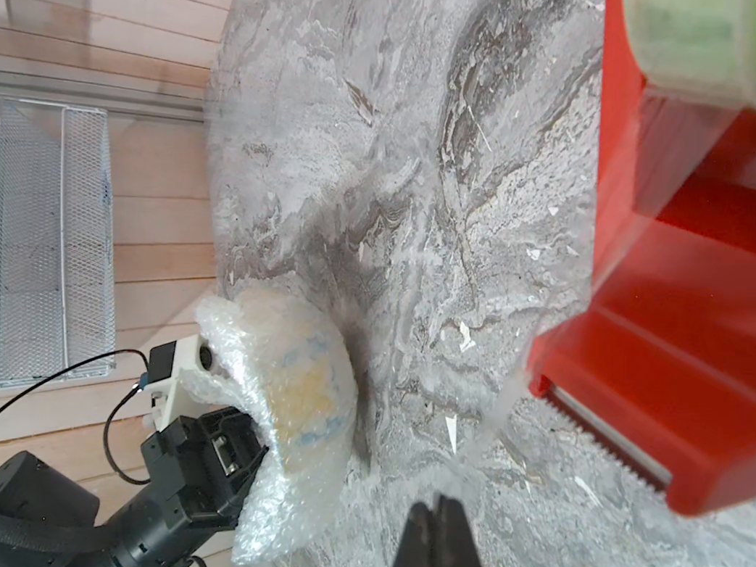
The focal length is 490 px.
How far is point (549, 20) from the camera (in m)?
0.194
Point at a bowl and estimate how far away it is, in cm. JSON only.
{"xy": [308, 397], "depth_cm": 28.7}
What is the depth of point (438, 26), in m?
0.257
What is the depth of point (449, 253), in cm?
25.4
